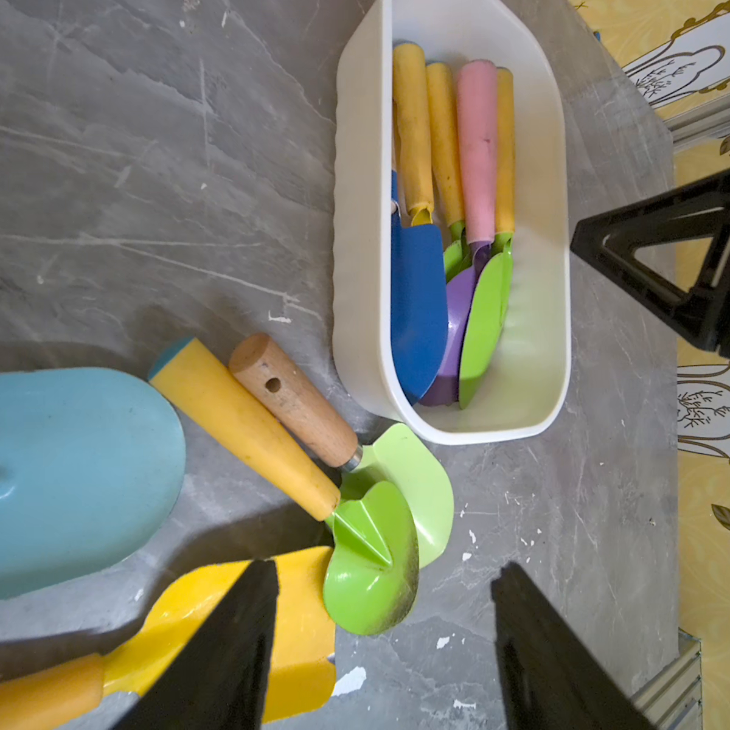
Input: If the image's left-right axis were kept as is, which side of the purple shovel at pixel (x=477, y=74) would the yellow shovel at pixel (x=39, y=701) be on: right or left?
Output: left
Input: Drawing a vertical line through the yellow shovel at pixel (x=39, y=701), how many of the purple shovel at pixel (x=477, y=74) and the yellow shovel at pixel (x=39, y=701) lie strictly to its right in the picture: one or none?
Output: one
Input: In pixel coordinates where y counts downward from the top row, which of the yellow shovel at pixel (x=39, y=701) or the purple shovel at pixel (x=477, y=74) has the smaller y value?
Output: the purple shovel
